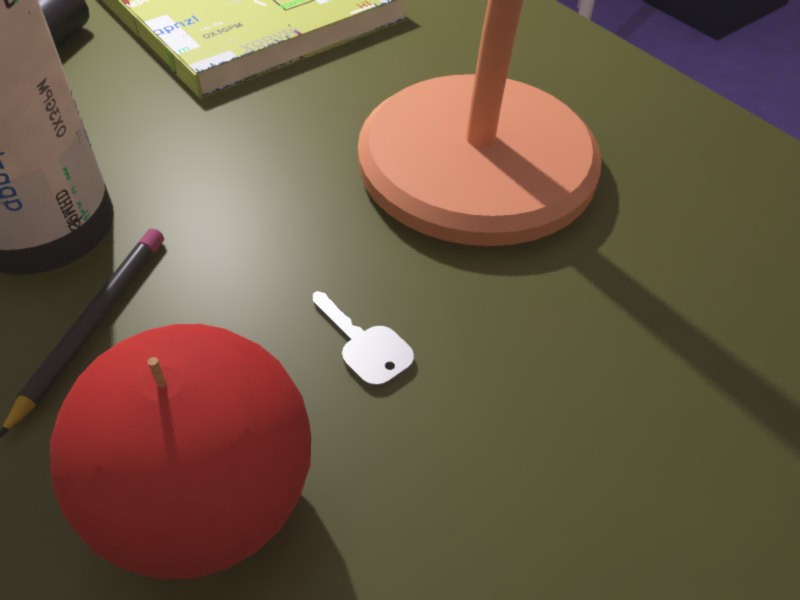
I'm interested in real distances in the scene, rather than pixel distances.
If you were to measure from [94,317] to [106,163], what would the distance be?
0.333 feet

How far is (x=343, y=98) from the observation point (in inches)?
15.41

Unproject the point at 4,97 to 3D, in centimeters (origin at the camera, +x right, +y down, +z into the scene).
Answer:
(-13.4, -6.9, 25.1)

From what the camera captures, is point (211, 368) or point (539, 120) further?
point (539, 120)

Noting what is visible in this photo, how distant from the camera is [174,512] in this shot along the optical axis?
0.185 meters

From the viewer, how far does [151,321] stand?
293 mm

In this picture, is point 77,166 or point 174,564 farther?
point 77,166

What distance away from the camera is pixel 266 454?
0.645 feet

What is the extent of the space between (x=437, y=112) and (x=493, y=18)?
0.070m

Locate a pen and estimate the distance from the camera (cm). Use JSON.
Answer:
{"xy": [82, 329], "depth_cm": 28.0}

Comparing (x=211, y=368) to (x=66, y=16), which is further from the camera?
(x=66, y=16)

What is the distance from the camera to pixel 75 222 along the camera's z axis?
0.301 m

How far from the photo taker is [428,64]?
16.30 inches

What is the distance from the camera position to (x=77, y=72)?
400 mm

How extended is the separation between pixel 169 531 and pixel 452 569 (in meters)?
0.092

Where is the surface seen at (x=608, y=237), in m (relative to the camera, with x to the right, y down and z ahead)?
(0.093, -0.028, 0.330)

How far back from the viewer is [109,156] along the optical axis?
0.356 metres

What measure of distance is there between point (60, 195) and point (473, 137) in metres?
0.176
